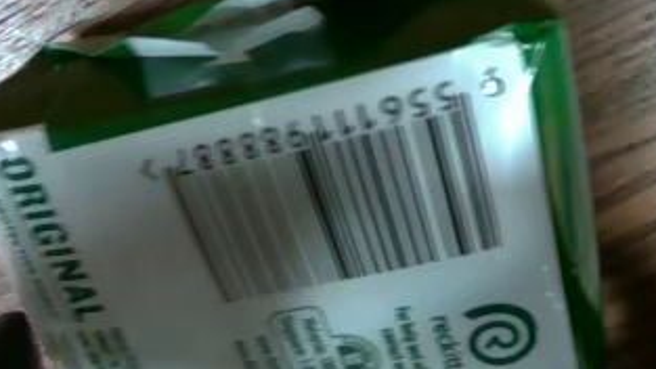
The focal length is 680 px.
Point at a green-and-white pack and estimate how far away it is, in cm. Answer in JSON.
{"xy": [273, 175], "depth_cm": 5.6}
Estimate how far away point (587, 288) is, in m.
0.064
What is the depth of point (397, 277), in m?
0.061
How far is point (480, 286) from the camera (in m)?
0.061
